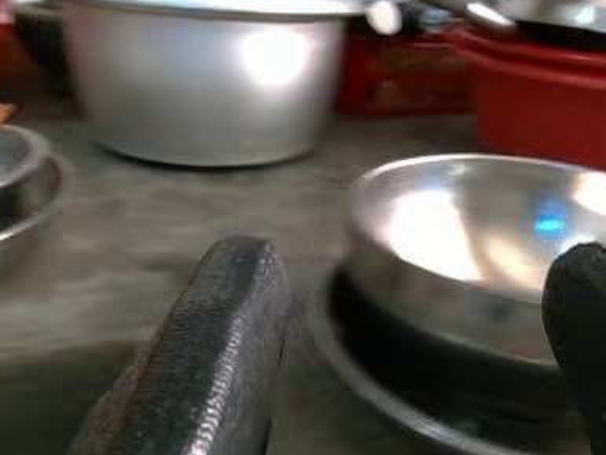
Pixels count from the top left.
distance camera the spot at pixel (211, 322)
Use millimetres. 72 millimetres
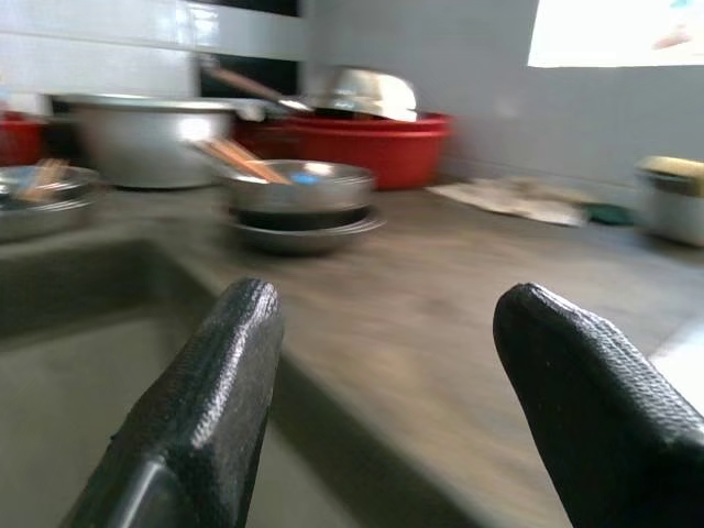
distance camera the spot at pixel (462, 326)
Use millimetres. 307 millimetres
